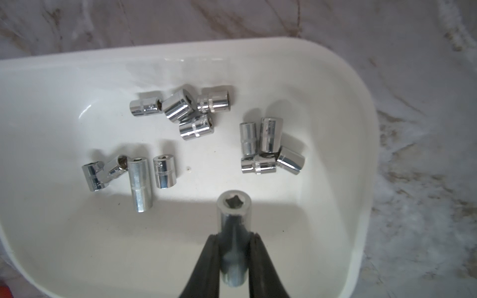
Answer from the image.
Prompt: The long chrome socket @ 234,202 or the stubby socket @ 214,101: which one is nearer the camera?
Response: the long chrome socket

Prompt: How far does the stubby socket @ 214,101 extend at its longest? Round it.
Response: approximately 0.03 m

